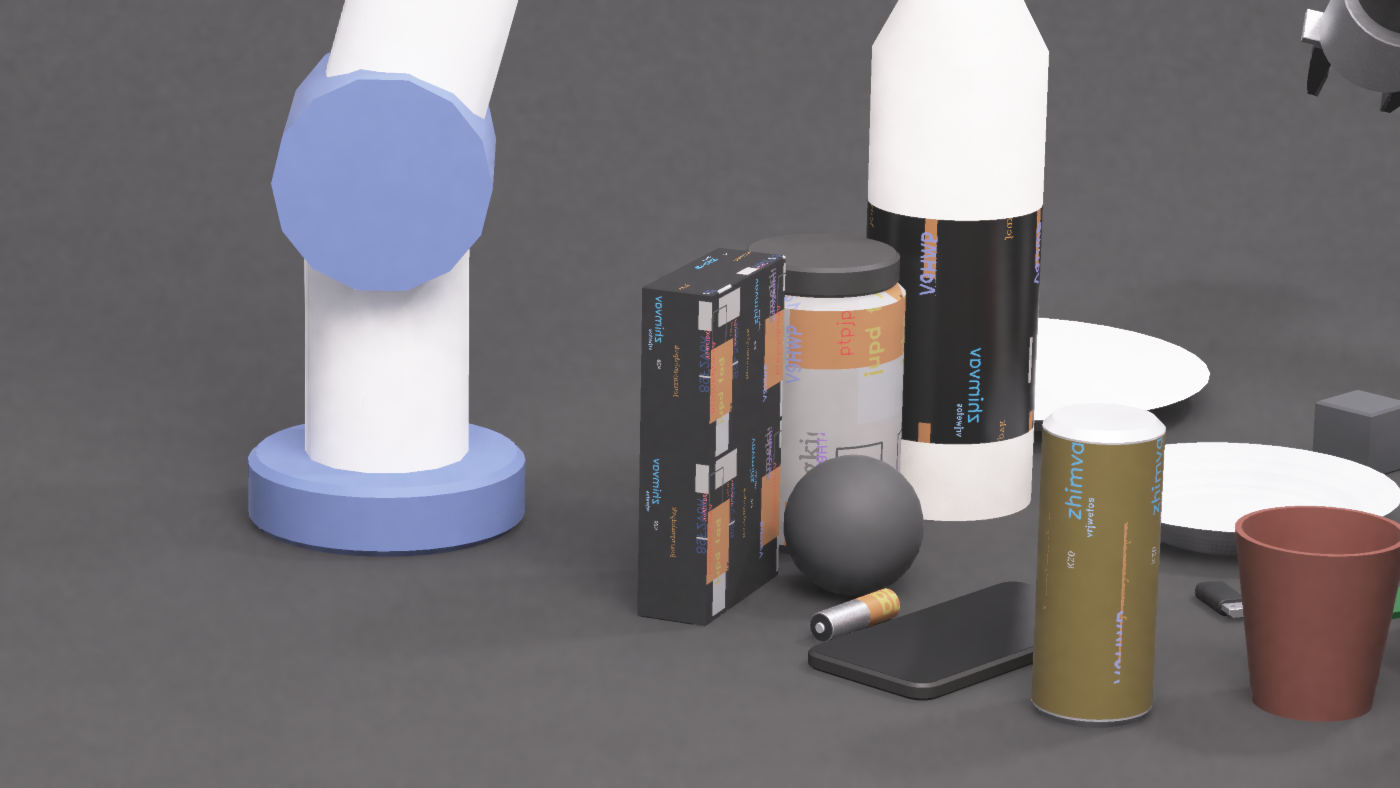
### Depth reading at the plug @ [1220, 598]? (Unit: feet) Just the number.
6.7

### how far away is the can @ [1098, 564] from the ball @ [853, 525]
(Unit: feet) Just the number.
0.6

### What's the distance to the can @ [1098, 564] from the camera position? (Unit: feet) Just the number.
6.1

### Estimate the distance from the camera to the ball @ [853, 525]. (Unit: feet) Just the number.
6.6

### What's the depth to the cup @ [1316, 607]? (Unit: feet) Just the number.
6.2

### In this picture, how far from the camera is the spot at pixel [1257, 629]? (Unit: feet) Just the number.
6.2

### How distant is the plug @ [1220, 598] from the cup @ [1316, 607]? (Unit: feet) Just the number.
0.5

